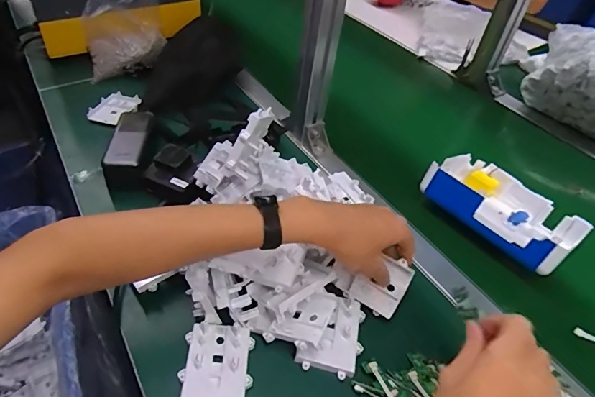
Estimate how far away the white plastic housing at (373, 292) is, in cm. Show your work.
Endpoints: (403, 259), (372, 312)
Physical size ≈ 6.8 cm
Size in pixels = √((403 - 372)² + (312 - 259)²) = 61 px
Focal length ≈ 420 px
Distance = focal length · physical size / size in pixels = 420 · 6.8 / 61 = 46.8 cm
